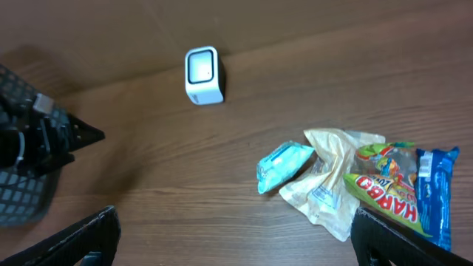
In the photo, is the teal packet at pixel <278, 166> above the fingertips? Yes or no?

yes

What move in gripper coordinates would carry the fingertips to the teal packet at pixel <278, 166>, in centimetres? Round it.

8cm right, 18cm down and 31cm forward

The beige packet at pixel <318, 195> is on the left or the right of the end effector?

right

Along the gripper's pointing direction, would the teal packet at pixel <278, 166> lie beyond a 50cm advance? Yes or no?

no

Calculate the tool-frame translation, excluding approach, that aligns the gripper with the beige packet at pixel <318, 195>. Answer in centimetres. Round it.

14cm right and 20cm down

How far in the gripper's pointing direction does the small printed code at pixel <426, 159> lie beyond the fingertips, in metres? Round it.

0.27m

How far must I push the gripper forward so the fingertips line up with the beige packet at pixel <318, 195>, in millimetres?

260mm

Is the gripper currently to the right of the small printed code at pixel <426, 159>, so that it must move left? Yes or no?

no

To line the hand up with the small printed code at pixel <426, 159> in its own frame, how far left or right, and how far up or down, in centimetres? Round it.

31cm right and 13cm down

